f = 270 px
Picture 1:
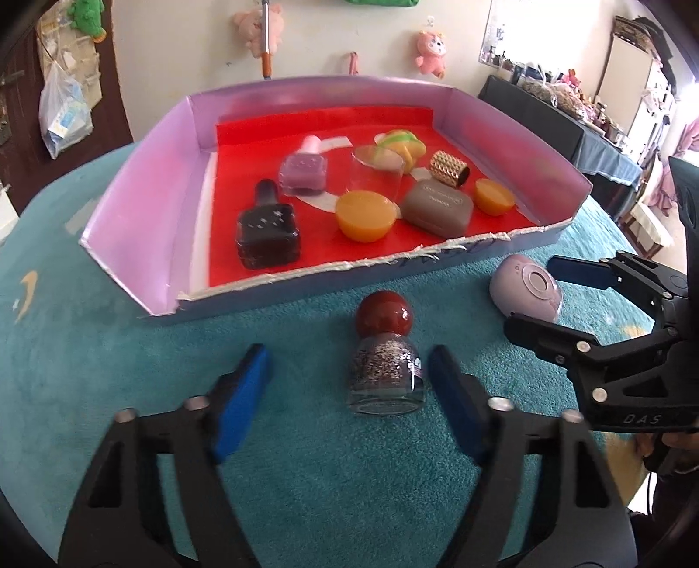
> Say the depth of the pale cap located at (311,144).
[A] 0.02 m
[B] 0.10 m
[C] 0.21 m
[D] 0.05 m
[C]
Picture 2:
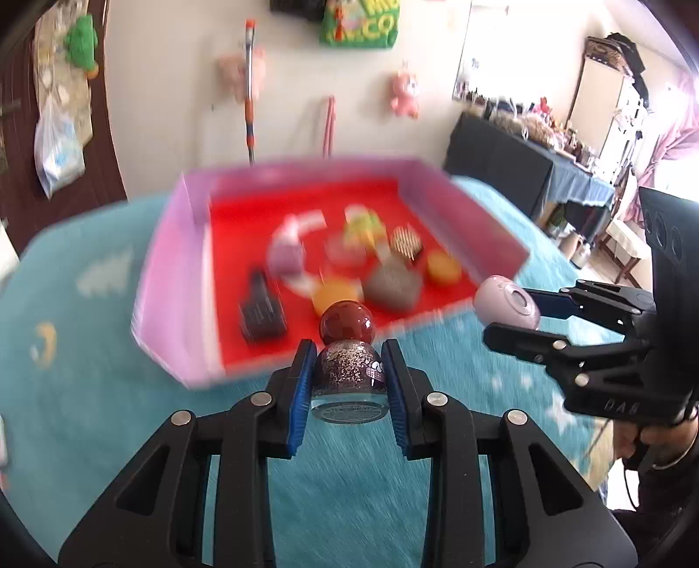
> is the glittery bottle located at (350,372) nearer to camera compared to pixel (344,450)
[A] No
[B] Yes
[B]
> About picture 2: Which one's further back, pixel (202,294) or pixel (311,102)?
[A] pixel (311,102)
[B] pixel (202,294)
[A]
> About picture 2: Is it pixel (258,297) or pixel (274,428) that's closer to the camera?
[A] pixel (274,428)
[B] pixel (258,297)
[A]
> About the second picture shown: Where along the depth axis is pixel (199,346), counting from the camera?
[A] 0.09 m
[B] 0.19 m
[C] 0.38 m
[B]
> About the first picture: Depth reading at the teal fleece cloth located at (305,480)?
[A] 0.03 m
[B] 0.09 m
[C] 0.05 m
[B]
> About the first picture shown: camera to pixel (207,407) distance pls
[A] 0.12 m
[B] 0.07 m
[B]
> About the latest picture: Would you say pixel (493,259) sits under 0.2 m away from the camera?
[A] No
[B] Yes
[A]
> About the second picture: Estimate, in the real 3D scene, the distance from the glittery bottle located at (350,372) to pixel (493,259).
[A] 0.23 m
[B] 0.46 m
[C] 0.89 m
[A]
